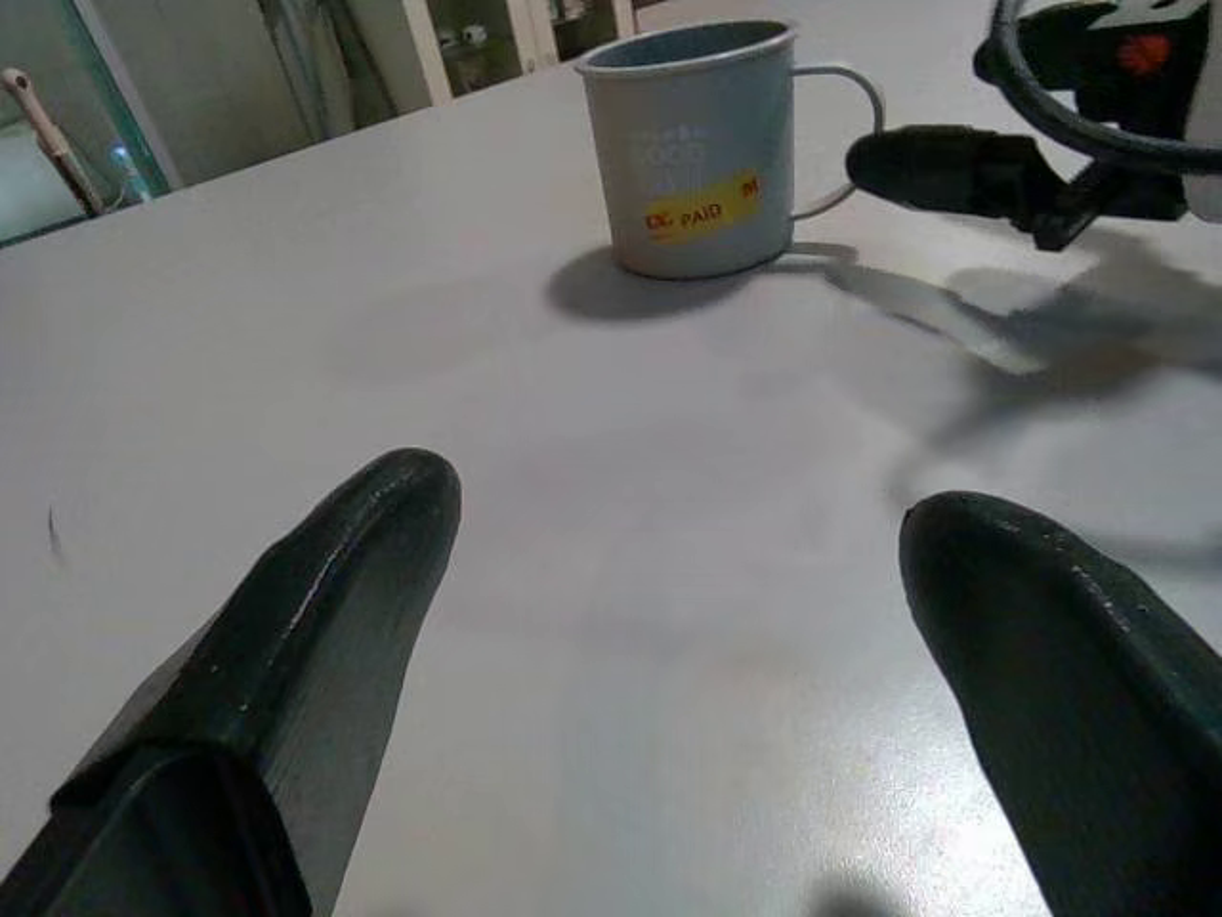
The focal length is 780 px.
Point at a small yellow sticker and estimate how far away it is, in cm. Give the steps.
Pixel: (680, 218)
Edge pixels: (647, 229), (759, 192)
Apparent size = √((759 − 647)² + (229 − 192)²) = 118 px
Real size ≈ 4.4 cm
Distance from the camera = focal length × real size / apparent size = 780 × 4.4 / 118 = 29.1 cm
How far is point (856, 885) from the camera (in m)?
0.124
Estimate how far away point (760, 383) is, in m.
0.239
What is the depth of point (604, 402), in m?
0.244
